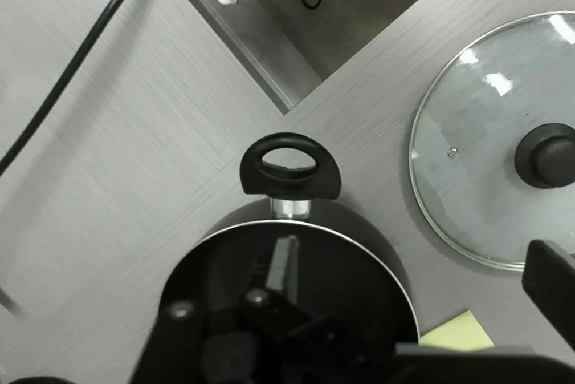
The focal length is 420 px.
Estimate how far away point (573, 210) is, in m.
0.432
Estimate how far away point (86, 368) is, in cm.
55.5
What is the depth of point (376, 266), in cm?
44.1
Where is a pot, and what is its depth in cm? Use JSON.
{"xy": [351, 277], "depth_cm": 46.1}
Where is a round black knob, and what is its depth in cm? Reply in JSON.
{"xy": [551, 154], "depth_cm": 36.7}
